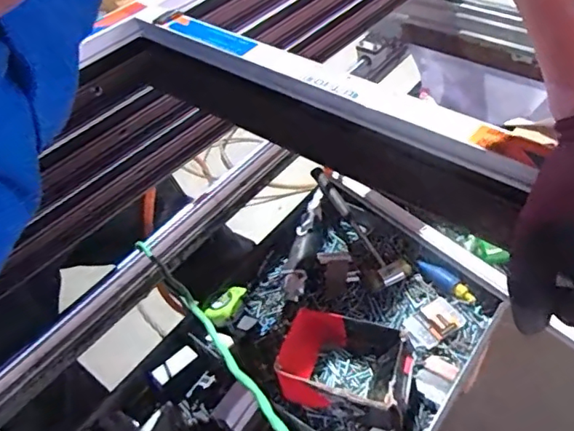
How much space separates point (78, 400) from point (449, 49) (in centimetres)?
95.4

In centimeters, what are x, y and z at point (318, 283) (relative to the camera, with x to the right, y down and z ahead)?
(5.6, 12.2, 96.8)

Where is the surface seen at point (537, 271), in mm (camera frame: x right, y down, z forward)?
(145, 33, 309)

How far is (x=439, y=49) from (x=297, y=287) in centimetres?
55.8

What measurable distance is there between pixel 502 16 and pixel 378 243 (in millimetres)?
458

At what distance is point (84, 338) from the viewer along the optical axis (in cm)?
75.8

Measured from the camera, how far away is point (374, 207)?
3.285 feet

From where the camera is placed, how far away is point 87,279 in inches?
46.45

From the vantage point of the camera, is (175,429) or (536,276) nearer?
(536,276)

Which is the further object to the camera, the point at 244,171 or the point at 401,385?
the point at 244,171

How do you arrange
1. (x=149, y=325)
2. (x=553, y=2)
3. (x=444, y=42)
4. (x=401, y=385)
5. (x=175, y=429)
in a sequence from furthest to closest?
1. (x=149, y=325)
2. (x=444, y=42)
3. (x=175, y=429)
4. (x=401, y=385)
5. (x=553, y=2)

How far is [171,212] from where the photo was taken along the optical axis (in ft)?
3.046

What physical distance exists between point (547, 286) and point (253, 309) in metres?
0.664

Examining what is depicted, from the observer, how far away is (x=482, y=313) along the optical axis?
859mm

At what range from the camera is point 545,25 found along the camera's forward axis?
31.3 cm

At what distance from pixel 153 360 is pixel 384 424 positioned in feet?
1.193

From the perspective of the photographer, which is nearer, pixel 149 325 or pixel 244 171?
pixel 244 171

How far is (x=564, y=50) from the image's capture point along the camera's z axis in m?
0.308

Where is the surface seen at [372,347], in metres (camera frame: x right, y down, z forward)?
(0.124, 0.193, 0.786)

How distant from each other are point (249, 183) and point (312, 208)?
137mm

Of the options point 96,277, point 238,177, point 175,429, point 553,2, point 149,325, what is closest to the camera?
point 553,2

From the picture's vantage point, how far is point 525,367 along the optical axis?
141.9 centimetres

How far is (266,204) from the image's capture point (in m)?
1.891
